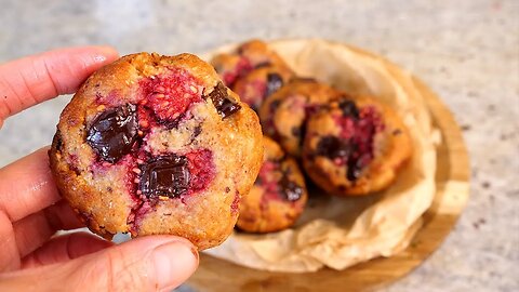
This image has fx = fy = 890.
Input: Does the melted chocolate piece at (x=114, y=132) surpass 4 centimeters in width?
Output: No.
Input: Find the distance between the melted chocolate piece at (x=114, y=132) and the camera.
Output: Around 29.5 centimeters.
